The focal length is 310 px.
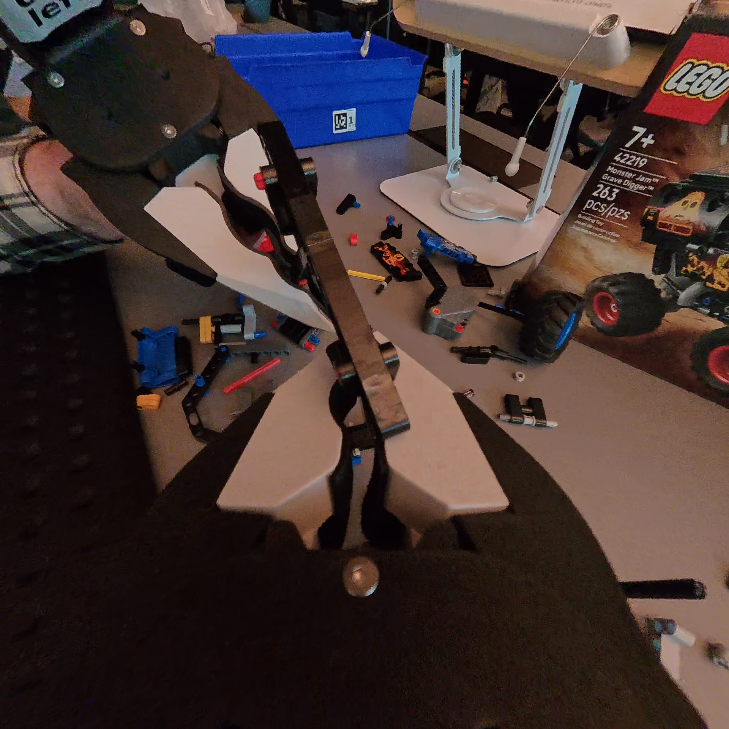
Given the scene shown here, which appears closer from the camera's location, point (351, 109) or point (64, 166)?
point (64, 166)

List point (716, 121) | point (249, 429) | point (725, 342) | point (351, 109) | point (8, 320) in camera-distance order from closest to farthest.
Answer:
point (249, 429) < point (716, 121) < point (725, 342) < point (8, 320) < point (351, 109)

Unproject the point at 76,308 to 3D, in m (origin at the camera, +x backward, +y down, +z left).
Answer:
(-0.243, -0.045, 0.229)

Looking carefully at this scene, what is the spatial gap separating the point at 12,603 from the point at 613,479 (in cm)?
33.1

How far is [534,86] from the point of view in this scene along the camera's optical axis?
5.025ft

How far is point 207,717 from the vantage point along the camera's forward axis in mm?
37

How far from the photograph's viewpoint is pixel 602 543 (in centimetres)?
18.1

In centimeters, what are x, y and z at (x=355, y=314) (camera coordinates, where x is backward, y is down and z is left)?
(-8.1, -1.3, 0.2)

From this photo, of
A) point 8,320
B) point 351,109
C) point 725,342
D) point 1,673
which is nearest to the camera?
point 1,673

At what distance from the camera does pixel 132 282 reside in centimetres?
29.3

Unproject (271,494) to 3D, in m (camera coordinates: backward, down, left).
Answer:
(-0.066, 0.028, 0.020)

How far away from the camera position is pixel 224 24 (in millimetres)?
699

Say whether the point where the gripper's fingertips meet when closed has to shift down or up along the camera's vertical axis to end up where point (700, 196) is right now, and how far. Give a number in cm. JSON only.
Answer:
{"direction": "up", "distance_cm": 8.1}

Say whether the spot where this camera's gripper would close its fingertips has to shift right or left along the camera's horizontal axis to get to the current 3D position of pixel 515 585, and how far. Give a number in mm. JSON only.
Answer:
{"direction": "right", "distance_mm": 23}

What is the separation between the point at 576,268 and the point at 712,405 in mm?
153

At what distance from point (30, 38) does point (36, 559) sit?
0.218 m

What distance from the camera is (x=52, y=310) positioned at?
0.240 metres

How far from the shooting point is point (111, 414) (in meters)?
0.194

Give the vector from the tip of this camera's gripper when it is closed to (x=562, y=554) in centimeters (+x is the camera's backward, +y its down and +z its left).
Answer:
(9.6, 5.0, -3.6)

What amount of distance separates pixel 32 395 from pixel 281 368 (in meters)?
0.155

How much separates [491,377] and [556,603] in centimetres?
21.6

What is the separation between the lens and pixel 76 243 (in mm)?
228

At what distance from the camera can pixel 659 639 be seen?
0.152 metres

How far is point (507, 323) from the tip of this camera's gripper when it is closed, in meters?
0.189

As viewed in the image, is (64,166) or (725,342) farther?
(725,342)

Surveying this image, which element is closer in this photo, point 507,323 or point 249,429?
point 249,429

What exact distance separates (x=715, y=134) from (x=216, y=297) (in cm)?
35.0
